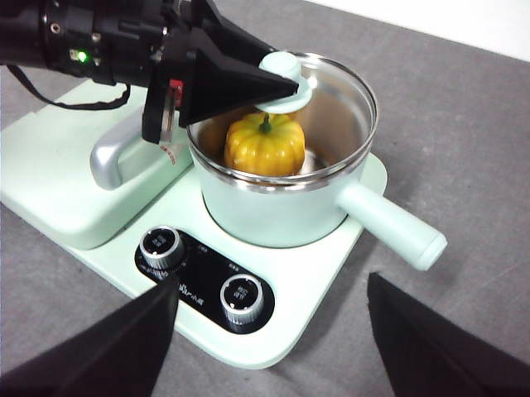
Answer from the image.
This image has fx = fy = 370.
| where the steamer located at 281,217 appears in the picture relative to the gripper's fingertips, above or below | above |
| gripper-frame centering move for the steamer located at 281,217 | right: 0.8 centimetres, down: 4.8 centimetres |
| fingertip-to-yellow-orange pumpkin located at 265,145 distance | 23.4 centimetres |
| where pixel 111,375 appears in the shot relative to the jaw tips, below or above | below |
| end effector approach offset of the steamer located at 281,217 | 16.2 centimetres |
